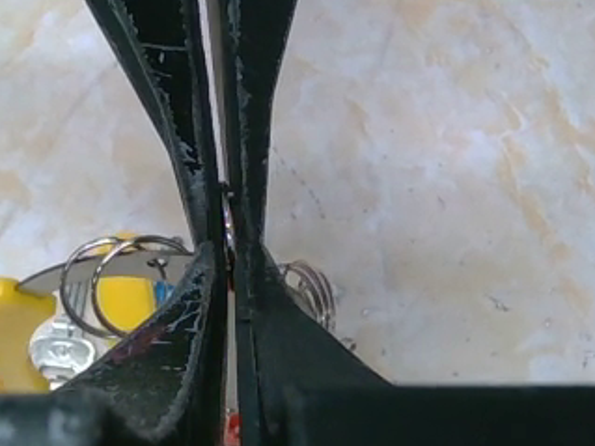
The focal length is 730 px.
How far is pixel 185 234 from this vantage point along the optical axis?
29.8 centimetres

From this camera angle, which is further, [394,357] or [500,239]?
[500,239]

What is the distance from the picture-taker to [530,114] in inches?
13.11

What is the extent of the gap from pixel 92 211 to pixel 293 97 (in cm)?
10.1

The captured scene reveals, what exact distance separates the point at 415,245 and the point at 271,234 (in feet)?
0.19

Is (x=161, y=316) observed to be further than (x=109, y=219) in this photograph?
No

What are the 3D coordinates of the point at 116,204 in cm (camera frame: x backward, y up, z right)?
(-30.0, 0.8, -7.5)

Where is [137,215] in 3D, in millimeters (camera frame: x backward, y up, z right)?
(-299, 3, -66)

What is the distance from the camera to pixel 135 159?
308 millimetres

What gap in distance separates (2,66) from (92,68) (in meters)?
0.04

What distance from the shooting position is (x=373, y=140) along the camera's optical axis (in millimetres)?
321

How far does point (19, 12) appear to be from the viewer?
331 millimetres

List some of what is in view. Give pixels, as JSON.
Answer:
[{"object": "yellow tag", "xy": [4, 334]}]

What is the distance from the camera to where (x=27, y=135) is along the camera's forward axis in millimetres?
308

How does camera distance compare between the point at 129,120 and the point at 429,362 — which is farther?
the point at 129,120

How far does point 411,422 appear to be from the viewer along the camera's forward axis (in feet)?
0.11

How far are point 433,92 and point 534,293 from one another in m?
0.10

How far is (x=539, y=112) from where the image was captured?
334 mm
